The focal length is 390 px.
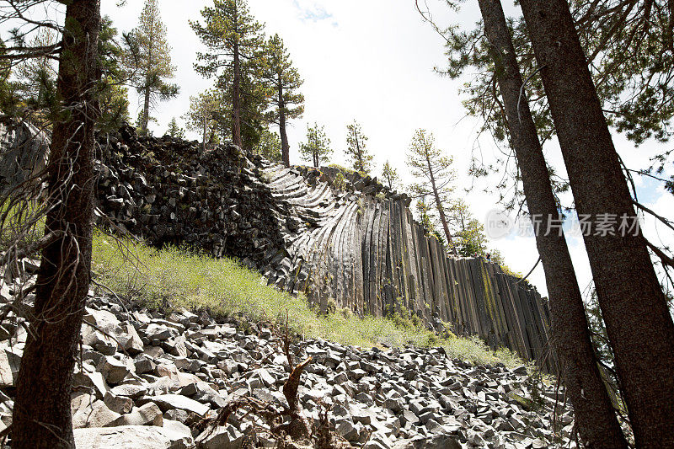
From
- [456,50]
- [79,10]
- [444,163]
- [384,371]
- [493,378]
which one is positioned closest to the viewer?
[79,10]

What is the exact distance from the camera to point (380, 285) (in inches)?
547

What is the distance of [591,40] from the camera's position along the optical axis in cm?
488

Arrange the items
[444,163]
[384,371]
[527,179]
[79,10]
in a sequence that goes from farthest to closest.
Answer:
1. [444,163]
2. [384,371]
3. [527,179]
4. [79,10]

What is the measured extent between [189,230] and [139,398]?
789 cm

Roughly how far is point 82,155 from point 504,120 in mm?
4250

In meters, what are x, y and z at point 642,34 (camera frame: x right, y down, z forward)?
(3.54, -2.20, 4.46)

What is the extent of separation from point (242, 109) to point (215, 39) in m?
3.20

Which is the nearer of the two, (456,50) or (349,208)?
(456,50)

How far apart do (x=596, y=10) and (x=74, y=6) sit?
519 centimetres

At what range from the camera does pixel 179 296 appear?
7082mm

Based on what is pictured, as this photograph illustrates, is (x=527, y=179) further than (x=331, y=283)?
No

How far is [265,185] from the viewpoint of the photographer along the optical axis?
12617 mm

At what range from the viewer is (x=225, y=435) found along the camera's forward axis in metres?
2.99

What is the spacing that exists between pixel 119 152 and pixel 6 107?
900 centimetres

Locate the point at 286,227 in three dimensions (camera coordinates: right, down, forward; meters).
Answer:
(-1.60, 0.11, 12.30)

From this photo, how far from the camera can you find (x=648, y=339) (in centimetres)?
253

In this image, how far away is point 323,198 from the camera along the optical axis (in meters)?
15.1

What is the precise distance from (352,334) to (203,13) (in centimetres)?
1605

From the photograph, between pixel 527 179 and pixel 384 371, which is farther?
pixel 384 371

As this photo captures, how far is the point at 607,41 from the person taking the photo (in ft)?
14.3

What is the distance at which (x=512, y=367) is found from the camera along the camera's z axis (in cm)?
1152

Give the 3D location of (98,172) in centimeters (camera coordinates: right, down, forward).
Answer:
(-153, -34, 248)
